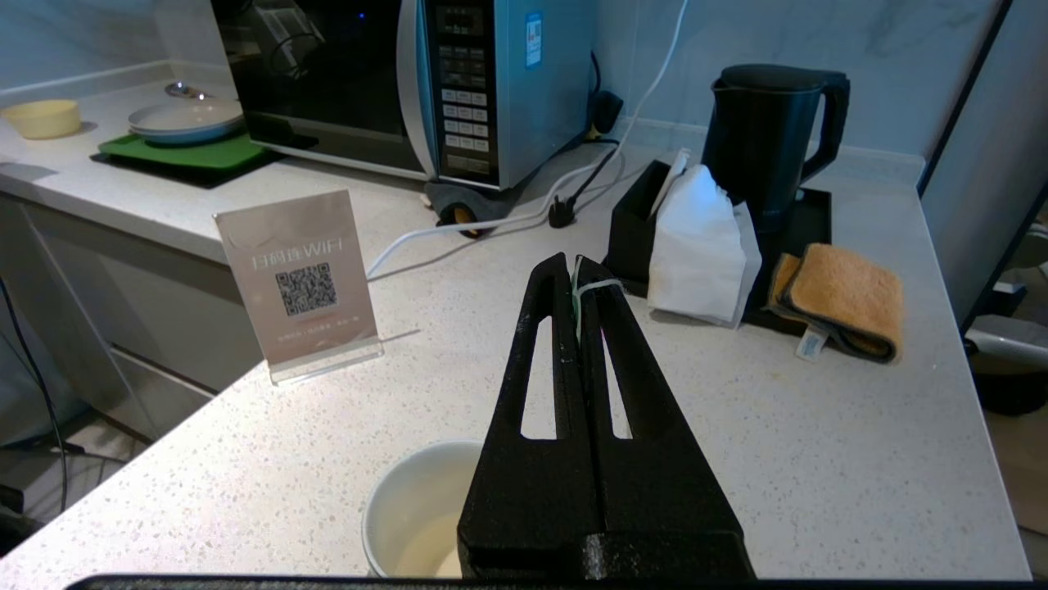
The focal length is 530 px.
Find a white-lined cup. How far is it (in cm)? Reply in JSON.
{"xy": [402, 499], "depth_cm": 28.5}
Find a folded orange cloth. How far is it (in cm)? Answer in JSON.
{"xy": [843, 299], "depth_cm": 51.7}
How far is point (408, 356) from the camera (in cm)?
49.6
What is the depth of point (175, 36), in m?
1.310
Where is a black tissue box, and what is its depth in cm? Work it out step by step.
Pixel: (631, 238)
Edges: (611, 221), (654, 229)
Apparent size = sqrt((654 - 611)^2 + (229 - 221)^2) = 44 px
Physical size ≈ 4.3 cm
Depth = focal length * physical size / apparent size = 530 * 4.3 / 44 = 51.8 cm
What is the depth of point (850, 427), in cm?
42.9
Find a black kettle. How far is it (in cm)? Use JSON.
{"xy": [766, 139], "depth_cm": 61.7}
